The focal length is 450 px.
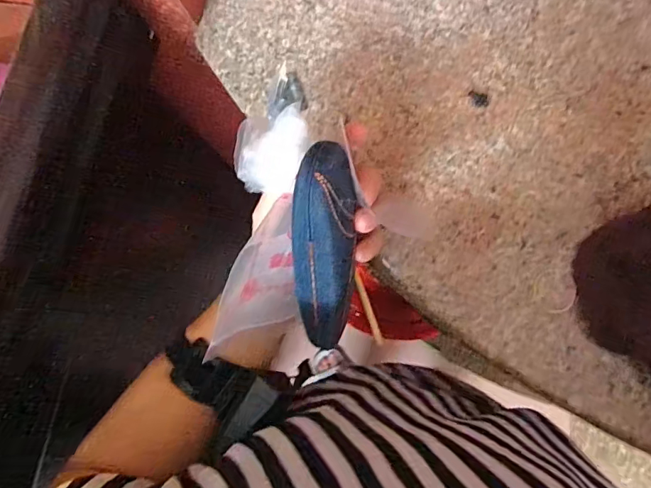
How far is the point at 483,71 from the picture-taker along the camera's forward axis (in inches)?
15.05

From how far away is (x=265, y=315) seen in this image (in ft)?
1.019

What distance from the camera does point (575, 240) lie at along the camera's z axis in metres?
0.347

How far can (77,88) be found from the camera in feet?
1.189

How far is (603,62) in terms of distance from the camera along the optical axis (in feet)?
1.211

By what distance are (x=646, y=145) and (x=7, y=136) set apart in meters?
0.486

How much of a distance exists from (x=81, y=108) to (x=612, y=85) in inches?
17.58

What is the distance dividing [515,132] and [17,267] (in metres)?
0.387

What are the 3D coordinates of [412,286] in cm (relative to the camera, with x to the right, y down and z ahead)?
(7.2, 3.3, 36.1)

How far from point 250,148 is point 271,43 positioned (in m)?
0.184

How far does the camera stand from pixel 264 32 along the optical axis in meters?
0.419

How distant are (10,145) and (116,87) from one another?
11.5 centimetres

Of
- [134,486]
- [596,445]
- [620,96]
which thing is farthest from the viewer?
[596,445]

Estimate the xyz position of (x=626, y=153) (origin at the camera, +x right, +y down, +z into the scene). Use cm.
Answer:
(25.8, -7.8, 35.5)

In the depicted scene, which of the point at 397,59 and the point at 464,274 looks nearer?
the point at 464,274

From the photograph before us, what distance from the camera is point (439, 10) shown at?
39.9 cm

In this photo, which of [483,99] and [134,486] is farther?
[483,99]

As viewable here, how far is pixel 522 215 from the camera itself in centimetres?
35.7

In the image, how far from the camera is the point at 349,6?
0.413m

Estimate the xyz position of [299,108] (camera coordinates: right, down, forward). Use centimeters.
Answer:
(-1.5, -8.6, 27.9)

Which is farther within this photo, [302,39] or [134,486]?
[302,39]

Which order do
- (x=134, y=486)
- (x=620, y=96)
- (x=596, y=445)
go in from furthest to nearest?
(x=596, y=445) > (x=620, y=96) > (x=134, y=486)

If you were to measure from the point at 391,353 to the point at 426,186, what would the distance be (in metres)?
1.062
